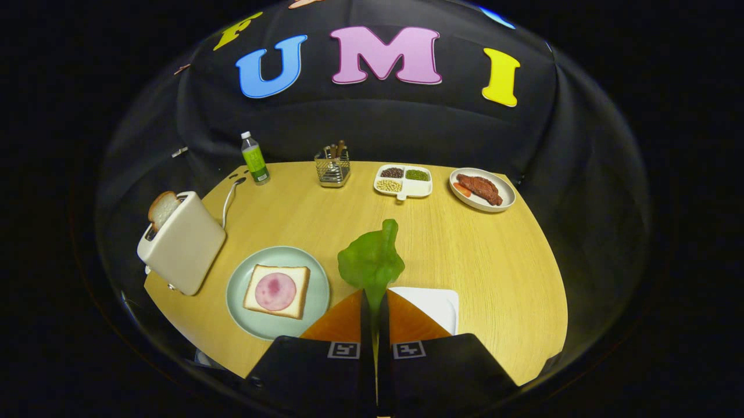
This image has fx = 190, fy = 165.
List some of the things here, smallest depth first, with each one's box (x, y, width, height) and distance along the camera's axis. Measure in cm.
light green plate: [226, 246, 104, 95]; 22.1 cm
white divided dish: [389, 287, 70, 49]; 26.1 cm
pink ham slice: [255, 273, 41, 38]; 26.6 cm
bread slice: [243, 265, 67, 54]; 29.7 cm
white divided dish: [449, 168, 67, 44]; 46.0 cm
cooked meat: [457, 174, 46, 32]; 46.6 cm
green bottle: [241, 131, 29, 54]; 49.2 cm
white divided dish: [373, 164, 60, 37]; 49.9 cm
metal wire basket: [314, 149, 36, 39]; 51.5 cm

